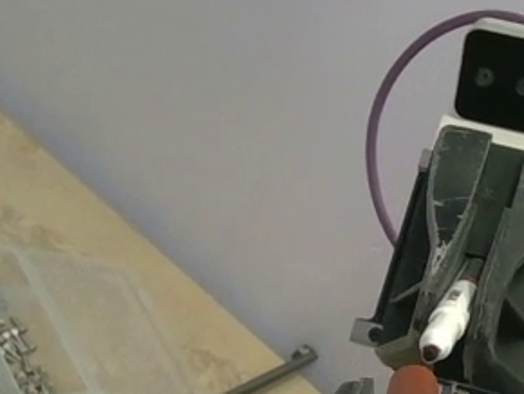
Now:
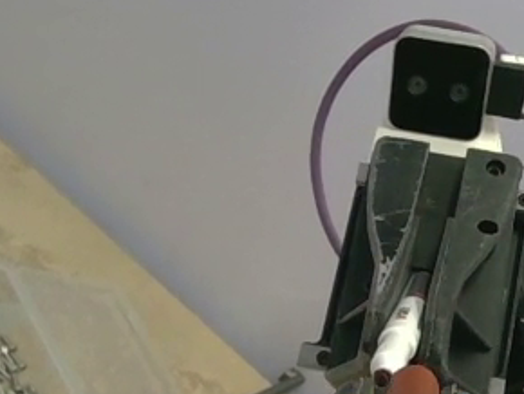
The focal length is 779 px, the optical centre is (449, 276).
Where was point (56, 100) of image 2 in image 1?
[64, 79]
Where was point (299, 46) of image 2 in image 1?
[304, 20]
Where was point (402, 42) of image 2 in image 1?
moved
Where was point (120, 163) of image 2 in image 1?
[128, 142]
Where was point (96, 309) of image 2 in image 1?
[107, 290]
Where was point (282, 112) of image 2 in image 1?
[289, 88]
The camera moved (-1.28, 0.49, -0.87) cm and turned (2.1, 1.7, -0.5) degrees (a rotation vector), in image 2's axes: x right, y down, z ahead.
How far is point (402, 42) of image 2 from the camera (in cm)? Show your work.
Same point in image 1: it moved, so can't triangulate
Depth ≈ 32.7 cm
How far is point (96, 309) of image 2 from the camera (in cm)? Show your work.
Same point in image 1: (107, 290)
Lens distortion: small
Without the rotation = (107, 290) rotated by (-2.1, -1.7, 0.5) degrees = (78, 316)
Parallax in x = 78 - 96 = -18 px
Pixels from centre = 78 - 449 = -371 px
Depth = (focal length · move right - pixels from centre · move ahead) / parallax = (779 · (-1.28) - (-371) · (-0.87)) / (-18) = (-997.12 - 322.77) / (-18) = -1319.89 / (-18) = 73.3 cm
